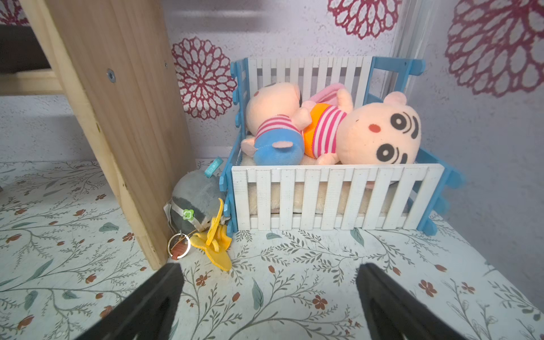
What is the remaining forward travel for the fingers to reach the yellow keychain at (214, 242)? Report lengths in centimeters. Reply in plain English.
For the fingertips to be even with the yellow keychain at (214, 242), the arm must advance 10.8 cm.
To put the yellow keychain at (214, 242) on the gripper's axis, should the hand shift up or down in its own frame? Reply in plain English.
To aim directly at the yellow keychain at (214, 242), the end effector must shift, in its own frame, down.
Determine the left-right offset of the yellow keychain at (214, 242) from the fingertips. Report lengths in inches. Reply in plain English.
For the fingers to line up with the yellow keychain at (214, 242), the hand should shift 2.7 in to the left.
